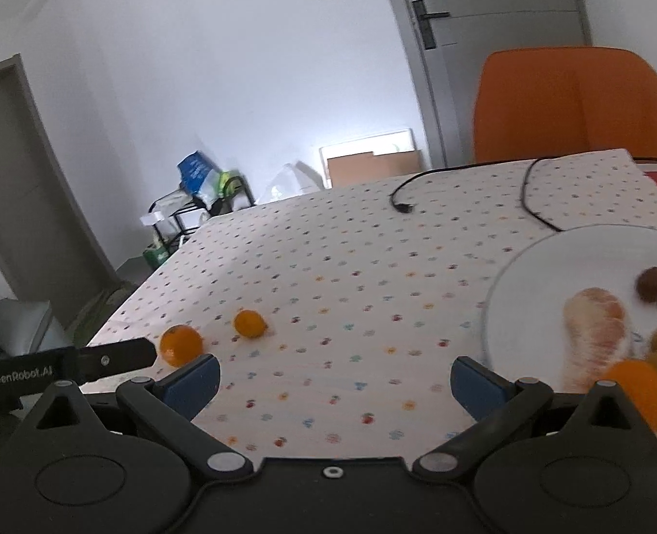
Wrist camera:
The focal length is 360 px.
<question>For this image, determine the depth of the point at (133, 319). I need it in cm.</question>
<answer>about 39.8 centimeters</answer>
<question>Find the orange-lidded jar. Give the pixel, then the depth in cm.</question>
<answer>no orange-lidded jar in view</answer>
